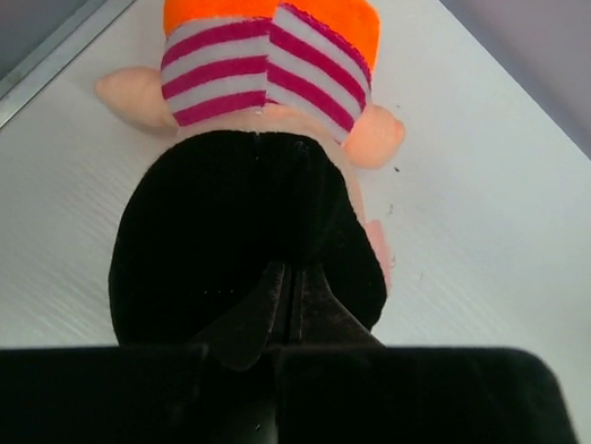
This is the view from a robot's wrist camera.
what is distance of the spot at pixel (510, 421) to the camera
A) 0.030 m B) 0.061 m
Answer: A)
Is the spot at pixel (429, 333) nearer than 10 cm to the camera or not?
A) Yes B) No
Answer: B)
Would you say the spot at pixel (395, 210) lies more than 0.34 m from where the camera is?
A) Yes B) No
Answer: B)
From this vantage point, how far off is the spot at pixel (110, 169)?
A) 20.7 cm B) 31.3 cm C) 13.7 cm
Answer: A)
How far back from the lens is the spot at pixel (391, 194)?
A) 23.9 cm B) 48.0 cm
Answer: A)
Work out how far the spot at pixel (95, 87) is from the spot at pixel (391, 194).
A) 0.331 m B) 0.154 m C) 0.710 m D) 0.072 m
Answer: B)
